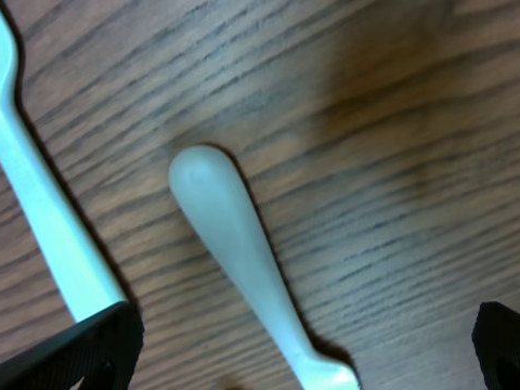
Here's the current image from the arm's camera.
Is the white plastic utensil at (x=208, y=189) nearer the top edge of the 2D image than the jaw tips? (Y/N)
Y.

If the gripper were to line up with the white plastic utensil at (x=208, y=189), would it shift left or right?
Confirmed: left.

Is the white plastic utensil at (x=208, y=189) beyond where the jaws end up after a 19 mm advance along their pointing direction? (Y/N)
Y

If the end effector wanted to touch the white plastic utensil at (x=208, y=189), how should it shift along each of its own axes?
Go 31 mm left, 24 mm up and 34 mm forward.

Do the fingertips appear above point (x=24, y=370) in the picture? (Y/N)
Y.

